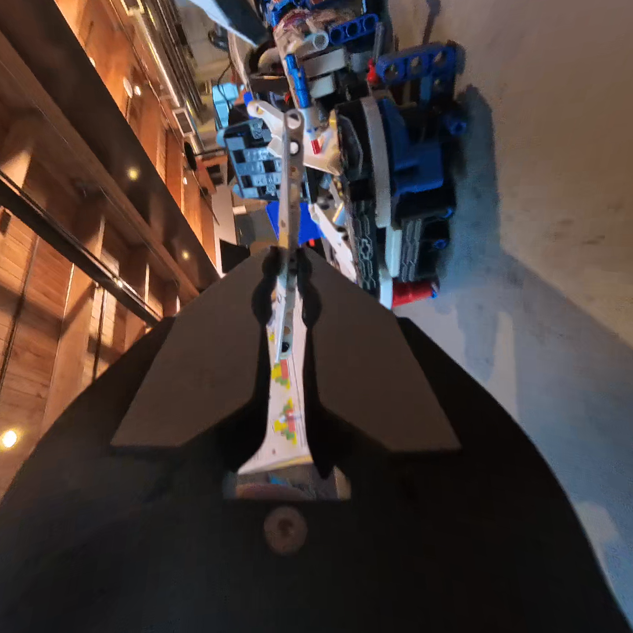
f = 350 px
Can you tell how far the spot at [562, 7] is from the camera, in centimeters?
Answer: roughly 6.9 centimeters
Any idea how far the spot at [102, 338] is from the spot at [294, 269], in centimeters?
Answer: roughly 512.4 centimeters
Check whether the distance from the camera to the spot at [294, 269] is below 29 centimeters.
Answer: yes
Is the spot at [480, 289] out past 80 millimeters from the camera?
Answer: yes
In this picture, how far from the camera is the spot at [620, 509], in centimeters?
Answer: roughly 9.4 centimeters
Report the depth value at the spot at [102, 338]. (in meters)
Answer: roughly 4.423 meters
